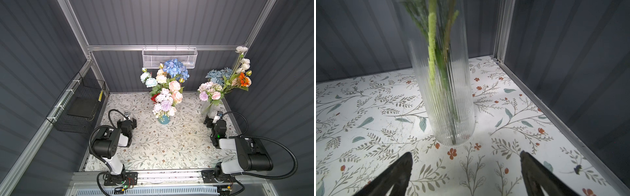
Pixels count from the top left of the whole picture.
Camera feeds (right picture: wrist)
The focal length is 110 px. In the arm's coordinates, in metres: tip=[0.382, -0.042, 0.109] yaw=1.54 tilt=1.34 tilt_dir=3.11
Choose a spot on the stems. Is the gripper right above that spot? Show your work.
Stems: pixel (432, 68)
Going straight down, the gripper lands at: (467, 188)
Error right in the picture ≈ -0.036 m
Error up in the picture ≈ 0.072 m
Picture right, in the arm's axes = (cos(yaw), sin(yaw)) = (cos(1.54), sin(1.54)) = (0.031, 1.000)
Picture up, in the arm's axes = (-sin(yaw), cos(yaw)) = (-1.000, 0.031)
Move = error right × picture right + error up × picture up = -0.036 × (0.031, 1.000) + 0.072 × (-1.000, 0.031) = (-0.073, -0.034) m
New position = tip + move = (0.382, -0.042) + (-0.073, -0.034) = (0.309, -0.076) m
Length of the move = √((-0.073)² + (-0.034)²) = 0.081 m
Lined up (within 0.02 m)? 0.081 ≥ 0.02, so no
